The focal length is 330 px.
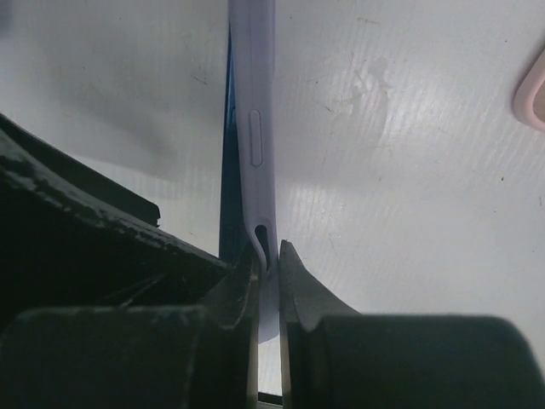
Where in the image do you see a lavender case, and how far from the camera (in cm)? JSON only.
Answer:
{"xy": [256, 128], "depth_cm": 10.6}

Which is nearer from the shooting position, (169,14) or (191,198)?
(169,14)

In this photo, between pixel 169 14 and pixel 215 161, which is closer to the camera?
pixel 169 14

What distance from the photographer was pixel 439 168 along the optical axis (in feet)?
0.594

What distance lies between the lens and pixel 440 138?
17.4cm

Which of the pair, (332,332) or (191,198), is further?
(191,198)

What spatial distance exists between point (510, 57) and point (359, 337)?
0.601 ft

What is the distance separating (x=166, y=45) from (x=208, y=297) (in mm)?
136

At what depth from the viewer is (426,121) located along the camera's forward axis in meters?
0.171

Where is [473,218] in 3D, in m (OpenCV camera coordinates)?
(0.116, 0.006, 0.192)

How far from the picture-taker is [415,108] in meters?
0.169

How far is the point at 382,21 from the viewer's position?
0.154 m

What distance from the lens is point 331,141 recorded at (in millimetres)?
179

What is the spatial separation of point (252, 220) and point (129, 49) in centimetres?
11.7

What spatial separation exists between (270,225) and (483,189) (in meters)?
0.136

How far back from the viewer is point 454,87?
163mm

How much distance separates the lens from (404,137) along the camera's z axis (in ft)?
0.575

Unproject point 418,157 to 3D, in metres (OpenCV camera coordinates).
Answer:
(0.079, -0.028, 0.179)
